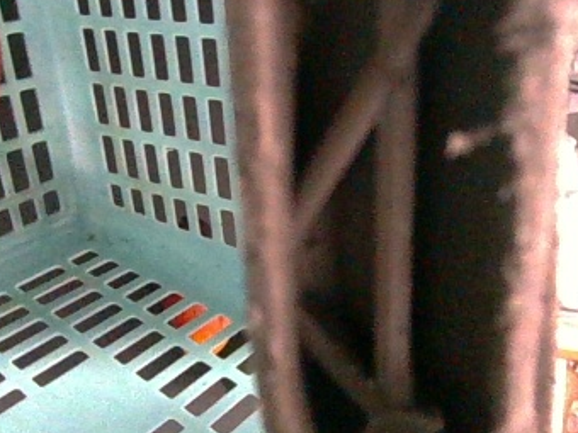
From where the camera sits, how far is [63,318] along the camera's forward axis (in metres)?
0.312

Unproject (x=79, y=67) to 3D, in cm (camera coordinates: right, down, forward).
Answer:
(-9.6, -6.9, 31.7)

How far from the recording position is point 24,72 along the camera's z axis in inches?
12.08

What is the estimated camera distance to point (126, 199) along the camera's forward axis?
0.338 metres

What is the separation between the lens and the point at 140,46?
29.6 centimetres

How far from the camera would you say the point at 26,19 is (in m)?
0.300

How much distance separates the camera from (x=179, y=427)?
257mm

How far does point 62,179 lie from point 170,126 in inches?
2.86

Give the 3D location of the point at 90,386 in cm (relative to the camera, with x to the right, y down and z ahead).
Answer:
(-7.9, 6.8, 27.6)

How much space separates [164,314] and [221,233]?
4.5 cm

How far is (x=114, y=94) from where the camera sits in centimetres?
31.5

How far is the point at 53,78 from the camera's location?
31.9cm

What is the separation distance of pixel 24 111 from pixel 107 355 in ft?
0.386

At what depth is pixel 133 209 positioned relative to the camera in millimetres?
337

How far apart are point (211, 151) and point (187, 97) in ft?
0.083

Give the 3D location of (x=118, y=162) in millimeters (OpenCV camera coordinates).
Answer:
(-82, -26, 331)
